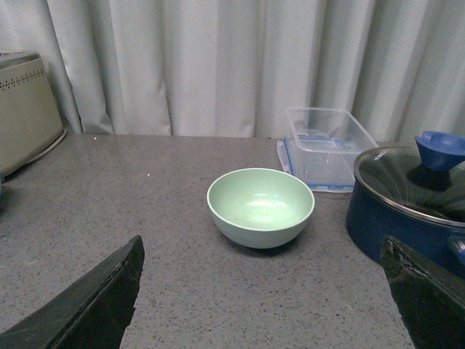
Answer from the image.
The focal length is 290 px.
[request] Right or left: which way to slide the gripper toward the pale mint-green round plastic bowl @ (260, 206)?
(A) right (B) left
[reply] A
[request] Project the fingertip-to-pale mint-green round plastic bowl vector onto the approach axis: how long is it?
(A) 81 cm (B) 47 cm (C) 28 cm (D) 138 cm
[reply] C
